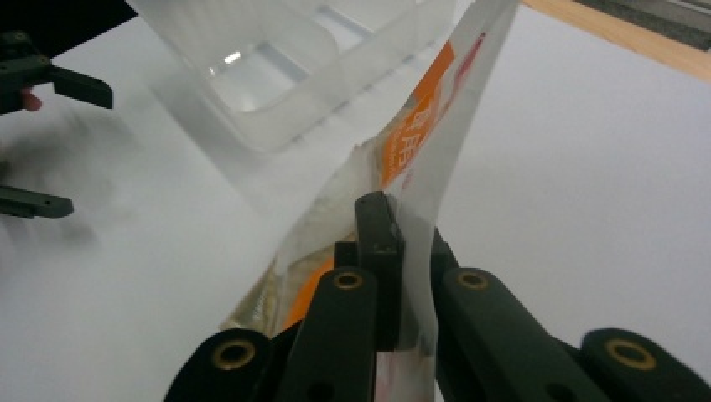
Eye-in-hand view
Question: what is distance between the surface at (86, 242) and the point @ (289, 57)
Answer in cm.
Answer: 22.1

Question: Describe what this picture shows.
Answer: A dark gripper holds a plastic bag with orange printing over a white surface, with a clear plastic tray behind it and part of another gripper at the left.

Question: Camera-to-surface at (86, 242) range? Answer in cm.
Answer: 26.3

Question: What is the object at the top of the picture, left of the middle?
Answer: It is a clear plastic tray with divided compartments.

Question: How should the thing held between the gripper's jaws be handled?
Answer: Grip it gently to avoid tearing it.

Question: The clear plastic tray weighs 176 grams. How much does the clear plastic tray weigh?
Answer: The clear plastic tray weighs 176 grams.

